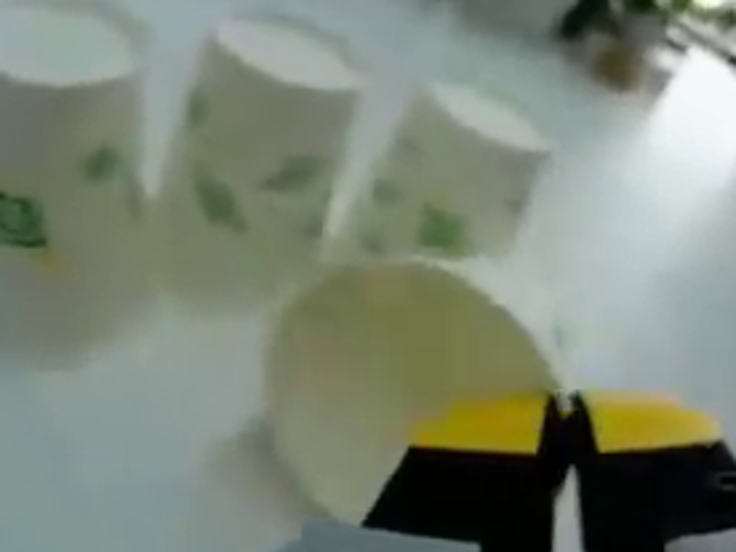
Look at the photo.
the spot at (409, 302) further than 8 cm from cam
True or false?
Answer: True.
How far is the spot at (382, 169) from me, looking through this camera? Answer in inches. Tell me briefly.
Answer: The range from the camera to the spot at (382, 169) is 7.7 in.
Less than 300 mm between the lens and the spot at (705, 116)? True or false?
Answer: False.
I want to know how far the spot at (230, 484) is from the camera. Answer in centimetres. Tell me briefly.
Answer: Seen from the camera, the spot at (230, 484) lies at a depth of 15.3 cm.
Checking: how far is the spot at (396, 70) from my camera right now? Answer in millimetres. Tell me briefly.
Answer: From where the picture was taken, the spot at (396, 70) is about 403 mm away.
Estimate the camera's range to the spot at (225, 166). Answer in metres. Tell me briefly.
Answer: The spot at (225, 166) appears at a camera distance of 0.160 m.
